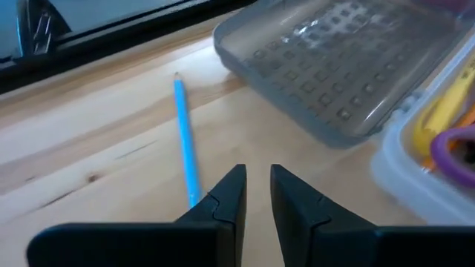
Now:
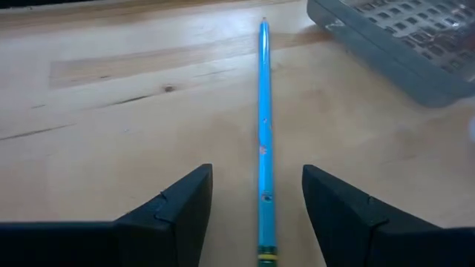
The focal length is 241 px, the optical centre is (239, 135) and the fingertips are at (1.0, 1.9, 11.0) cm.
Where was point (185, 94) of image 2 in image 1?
[109, 181]
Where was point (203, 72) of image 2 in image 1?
[126, 151]
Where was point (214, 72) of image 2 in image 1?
[137, 148]
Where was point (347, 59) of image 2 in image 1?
[266, 104]
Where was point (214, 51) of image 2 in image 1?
[135, 124]
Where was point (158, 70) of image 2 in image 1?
[81, 158]
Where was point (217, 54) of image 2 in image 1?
[139, 127]
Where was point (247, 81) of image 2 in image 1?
[168, 153]
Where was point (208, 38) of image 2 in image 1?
[129, 109]
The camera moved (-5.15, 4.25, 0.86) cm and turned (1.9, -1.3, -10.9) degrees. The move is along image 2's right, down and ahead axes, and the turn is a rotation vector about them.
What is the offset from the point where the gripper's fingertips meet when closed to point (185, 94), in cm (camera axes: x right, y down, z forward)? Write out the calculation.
Same point in image 1: (109, 181)
Lens distortion: small
Without the rotation = (109, 181) rotated by (-1.9, 1.3, 10.9) degrees = (108, 164)
Parallax in x = 108 - 185 = -77 px
Pixels from centre = 108 - 239 = -131 px
Depth = (focal length × move right - pixels from centre × move ahead) / parallax = (241 × (-5.15) - (-131) × 0.86) / (-77) = (-1241.15 - (-112.66)) / (-77) = -1128.49 / (-77) = 14.7 cm
Right of the camera = (x - centre x) × depth / focal length = (185 - 239) × 14.7 / 241 = -3.3 cm
Down from the camera = (y - centre y) × depth / focal length = (94 - 135) × 14.7 / 241 = -2.5 cm
Offset = (right, down, depth) - fingertips = (-3.3, -2.5, 14.7) - (1.0, 1.9, 11.0) = (-4.3, -4.4, 3.7) cm
If I closed now, would that point be between the fingertips? no
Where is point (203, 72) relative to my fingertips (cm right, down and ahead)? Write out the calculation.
Same point in image 1: (126, 151)
Lens distortion: small
Without the rotation = (126, 151) rotated by (-1.9, 1.3, 10.9) degrees = (131, 138)
Parallax in x = 131 - 203 = -72 px
Pixels from centre = 131 - 239 = -108 px
Depth = (focal length × move right - pixels from centre × move ahead) / parallax = (241 × (-5.15) - (-108) × 0.86) / (-72) = (-1241.15 - (-92.88)) / (-72) = -1148.27 / (-72) = 15.9 cm
Right of the camera = (x - centre x) × depth / focal length = (203 - 239) × 15.9 / 241 = -2.4 cm
Down from the camera = (y - centre y) × depth / focal length = (72 - 135) × 15.9 / 241 = -4.2 cm
Offset = (right, down, depth) - fingertips = (-2.4, -4.2, 15.9) - (1.0, 1.9, 11.0) = (-3.4, -6.1, 4.9) cm
If I closed now, would that point be between the fingertips? no
